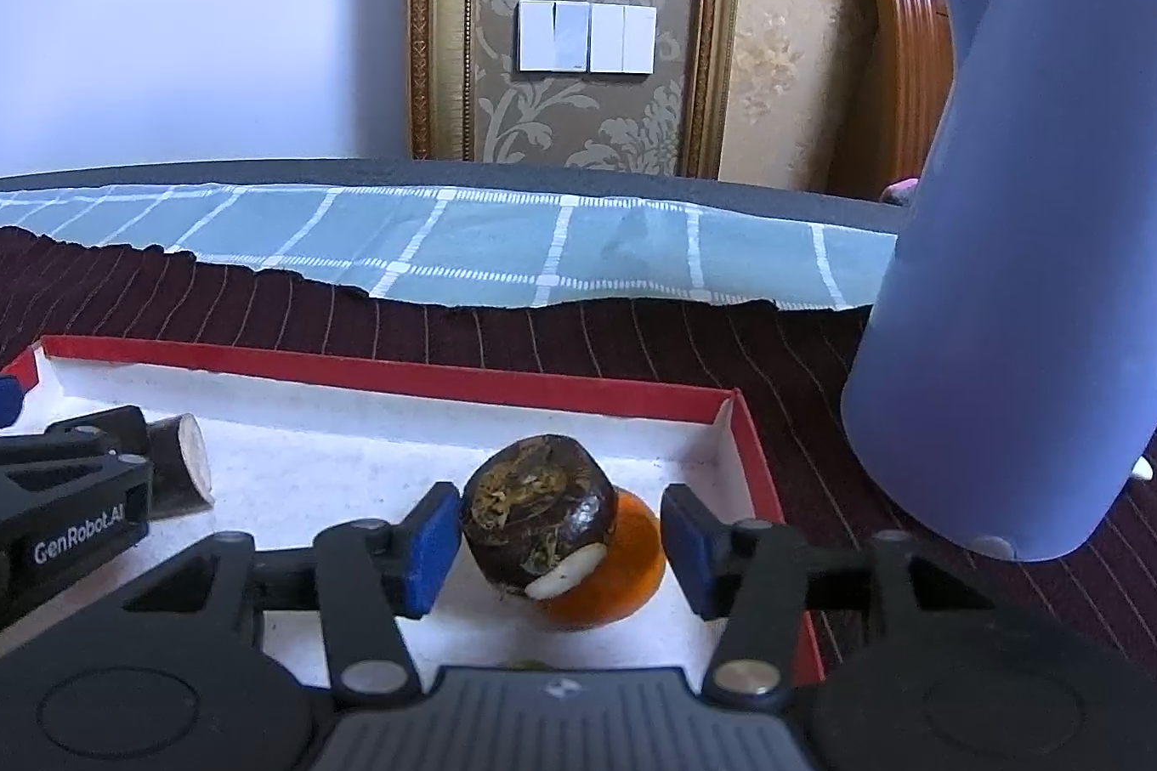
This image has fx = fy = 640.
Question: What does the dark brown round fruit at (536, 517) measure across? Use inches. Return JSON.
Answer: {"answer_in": 1.3}

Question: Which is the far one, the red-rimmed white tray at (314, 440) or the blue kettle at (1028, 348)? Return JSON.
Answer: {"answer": "red-rimmed white tray"}

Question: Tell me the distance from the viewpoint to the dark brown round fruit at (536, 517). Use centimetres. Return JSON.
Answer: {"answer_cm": 12.8}

